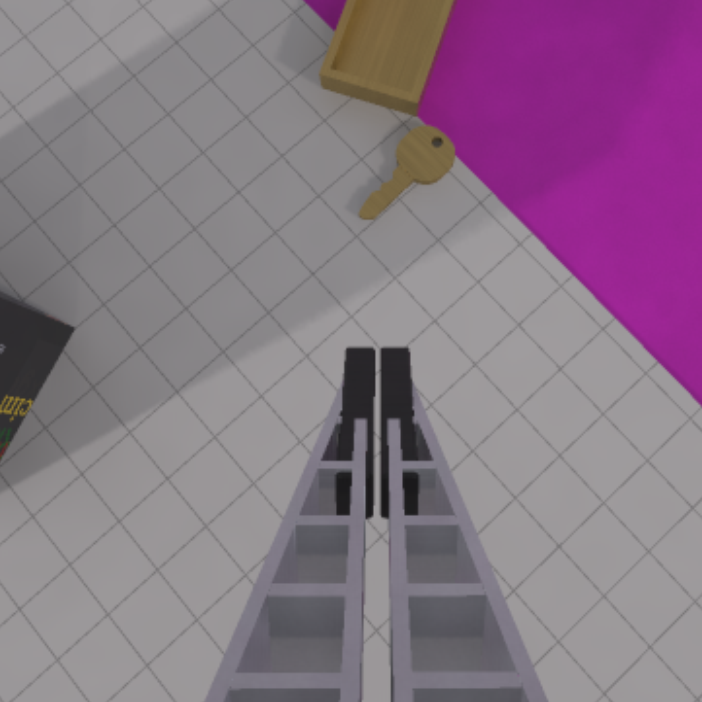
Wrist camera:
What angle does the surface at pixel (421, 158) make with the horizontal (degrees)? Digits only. 0
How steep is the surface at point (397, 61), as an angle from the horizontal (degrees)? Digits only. 0
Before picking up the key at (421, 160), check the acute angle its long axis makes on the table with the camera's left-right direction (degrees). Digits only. 44
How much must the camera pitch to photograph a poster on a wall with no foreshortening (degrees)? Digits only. 81
